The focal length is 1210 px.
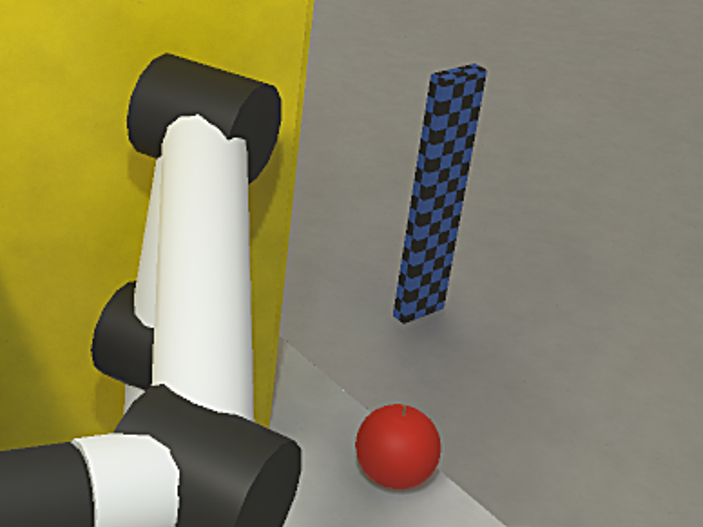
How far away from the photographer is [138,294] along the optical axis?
0.892 meters

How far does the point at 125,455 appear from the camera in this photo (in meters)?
0.627

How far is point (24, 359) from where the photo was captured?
1.015 metres

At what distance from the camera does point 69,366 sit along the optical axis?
103.0 centimetres

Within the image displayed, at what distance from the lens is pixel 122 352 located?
0.895m

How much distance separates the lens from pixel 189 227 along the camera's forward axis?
0.754 m

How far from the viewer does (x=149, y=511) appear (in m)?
0.626

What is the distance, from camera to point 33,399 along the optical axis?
1.039 metres

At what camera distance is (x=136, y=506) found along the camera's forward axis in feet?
2.036
